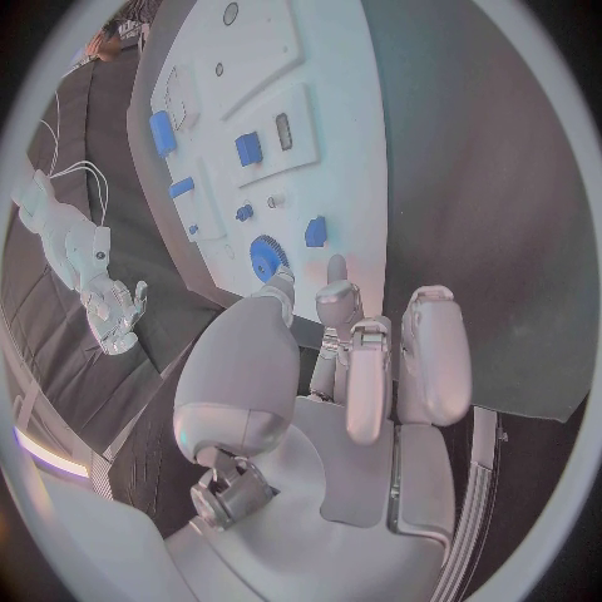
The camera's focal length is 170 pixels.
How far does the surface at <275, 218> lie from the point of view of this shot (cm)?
~18.1 cm
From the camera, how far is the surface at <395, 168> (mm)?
~98 mm
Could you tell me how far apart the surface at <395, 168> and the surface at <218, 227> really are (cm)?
~24.3 cm
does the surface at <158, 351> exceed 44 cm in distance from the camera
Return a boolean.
true
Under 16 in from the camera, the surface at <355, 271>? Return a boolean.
true
